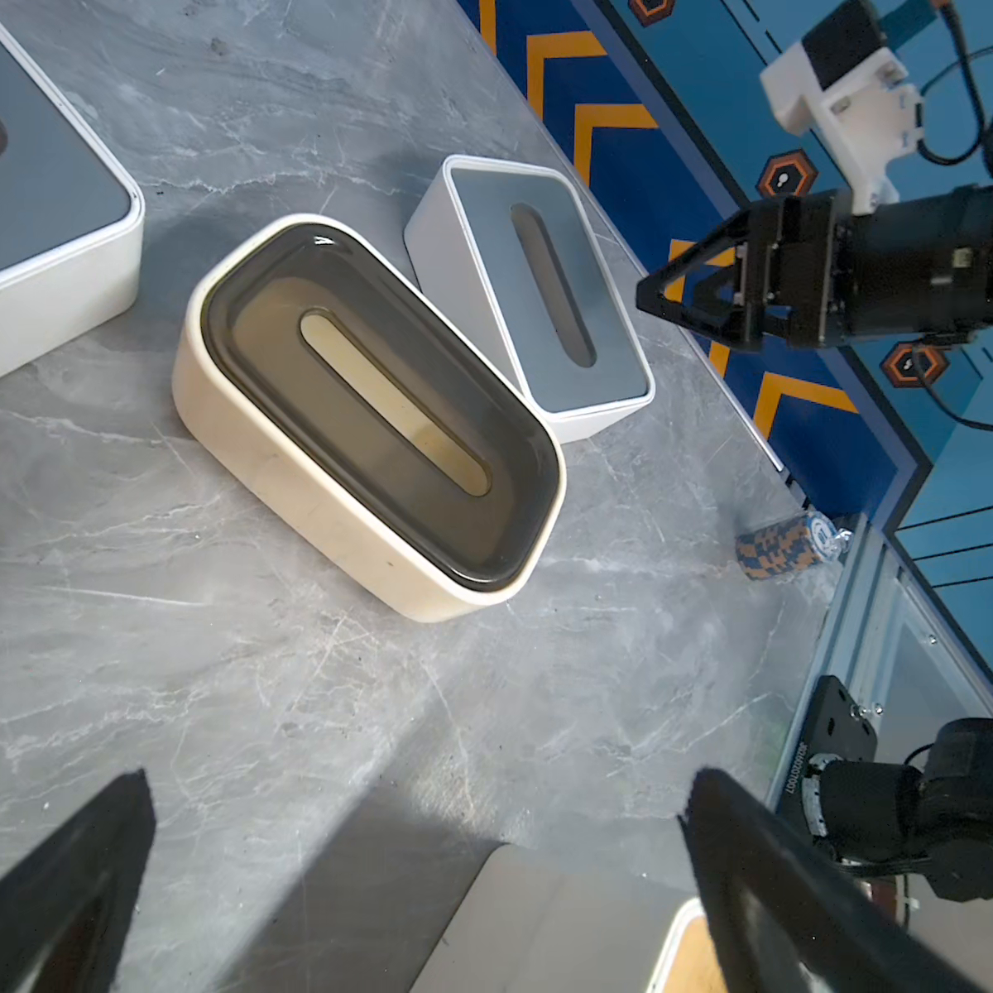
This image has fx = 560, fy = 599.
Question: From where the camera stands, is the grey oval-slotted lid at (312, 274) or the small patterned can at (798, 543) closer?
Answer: The grey oval-slotted lid

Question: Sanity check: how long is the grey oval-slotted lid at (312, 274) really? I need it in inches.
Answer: 7.4 in

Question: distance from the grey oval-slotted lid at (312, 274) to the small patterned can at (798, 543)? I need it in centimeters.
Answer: 40.6 cm

